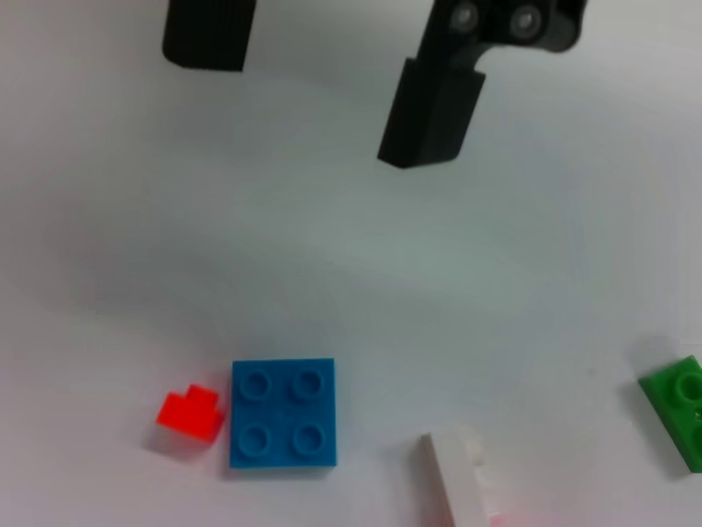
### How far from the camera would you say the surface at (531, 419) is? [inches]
approx. 8.1 inches

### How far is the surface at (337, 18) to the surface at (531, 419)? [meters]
approx. 0.154 meters

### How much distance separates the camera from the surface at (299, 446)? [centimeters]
approx. 19.4 centimeters

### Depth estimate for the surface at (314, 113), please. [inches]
approx. 9.2 inches

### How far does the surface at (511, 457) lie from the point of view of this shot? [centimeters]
approx. 20.3 centimeters

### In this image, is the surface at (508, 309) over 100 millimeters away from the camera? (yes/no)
yes

